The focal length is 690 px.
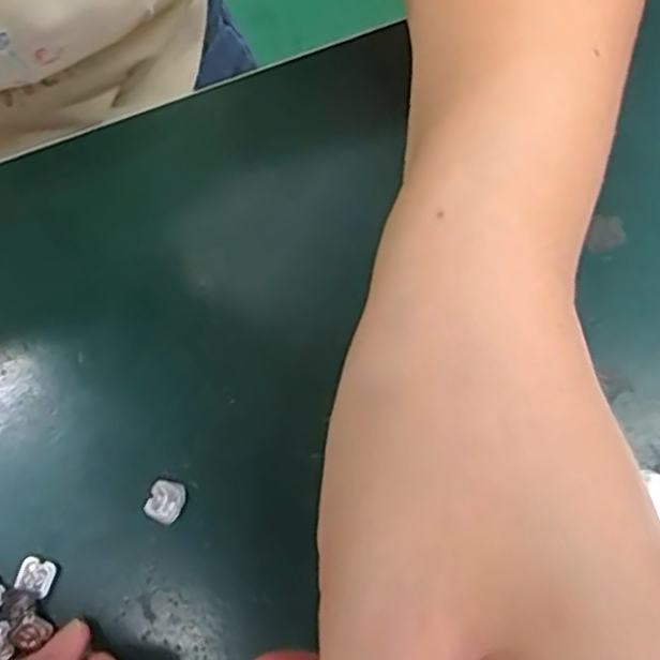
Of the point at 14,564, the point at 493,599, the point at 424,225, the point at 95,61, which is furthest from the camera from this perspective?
the point at 95,61

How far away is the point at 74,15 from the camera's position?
21.3 centimetres

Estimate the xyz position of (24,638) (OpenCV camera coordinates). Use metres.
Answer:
(-0.085, 0.086, 0.191)

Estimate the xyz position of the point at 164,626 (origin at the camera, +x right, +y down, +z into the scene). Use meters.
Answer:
(-0.048, 0.085, 0.198)

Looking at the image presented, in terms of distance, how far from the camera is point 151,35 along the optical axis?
28.8cm

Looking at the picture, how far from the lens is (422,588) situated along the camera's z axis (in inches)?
3.88

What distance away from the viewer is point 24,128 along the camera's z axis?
0.961 ft

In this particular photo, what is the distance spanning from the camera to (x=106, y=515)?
208 mm

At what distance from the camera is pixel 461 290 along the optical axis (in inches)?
4.41

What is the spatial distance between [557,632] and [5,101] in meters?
0.275

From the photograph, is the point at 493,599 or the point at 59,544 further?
the point at 59,544

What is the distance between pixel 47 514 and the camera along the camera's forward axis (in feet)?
0.676

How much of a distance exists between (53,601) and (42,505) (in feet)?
0.094

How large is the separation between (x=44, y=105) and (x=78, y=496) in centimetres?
17.1

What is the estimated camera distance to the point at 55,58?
23.0 centimetres

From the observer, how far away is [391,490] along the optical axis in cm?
10.3

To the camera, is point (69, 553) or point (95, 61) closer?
point (69, 553)

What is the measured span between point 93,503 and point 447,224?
0.146 meters

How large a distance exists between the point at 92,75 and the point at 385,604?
26.4 centimetres

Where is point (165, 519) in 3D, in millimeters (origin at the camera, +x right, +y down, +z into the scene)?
(-49, 56, 204)

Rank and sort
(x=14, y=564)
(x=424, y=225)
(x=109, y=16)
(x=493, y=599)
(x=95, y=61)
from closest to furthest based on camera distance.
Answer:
(x=493, y=599), (x=424, y=225), (x=14, y=564), (x=109, y=16), (x=95, y=61)

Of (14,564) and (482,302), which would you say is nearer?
(482,302)

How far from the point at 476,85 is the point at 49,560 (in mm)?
173
